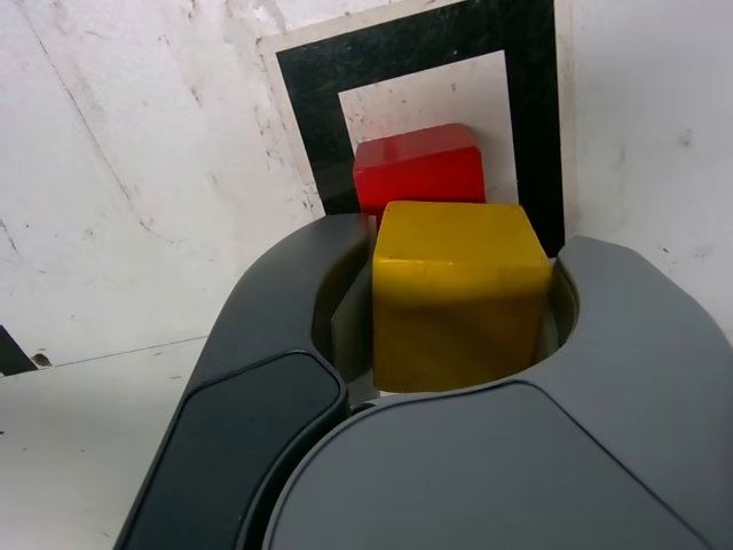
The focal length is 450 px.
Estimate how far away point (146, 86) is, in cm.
16.4
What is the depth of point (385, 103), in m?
0.166
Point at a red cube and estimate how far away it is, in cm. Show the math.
Position in the image: (422, 167)
Edges: (354, 181), (481, 160)
Span in the image = √((481 - 354)² + (181 - 160)²) = 129 px
Physical span ≈ 4.1 cm
Distance = focal length × physical span / span in the image = 450 × 4.1 / 129 = 14.3 cm
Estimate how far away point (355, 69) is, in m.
0.161
